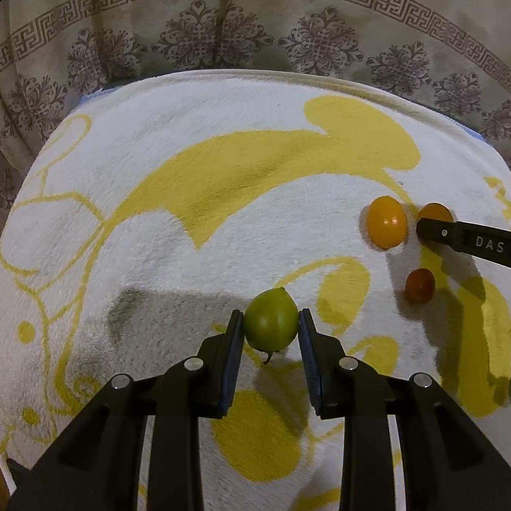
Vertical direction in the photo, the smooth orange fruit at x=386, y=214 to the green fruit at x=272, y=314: down.
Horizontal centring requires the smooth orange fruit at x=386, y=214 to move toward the left.
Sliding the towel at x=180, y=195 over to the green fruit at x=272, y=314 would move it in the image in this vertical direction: down.
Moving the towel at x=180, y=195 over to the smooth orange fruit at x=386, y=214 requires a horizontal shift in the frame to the right.
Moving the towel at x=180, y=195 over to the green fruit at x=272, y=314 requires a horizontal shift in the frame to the right.
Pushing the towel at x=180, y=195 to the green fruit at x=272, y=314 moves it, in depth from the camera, closer
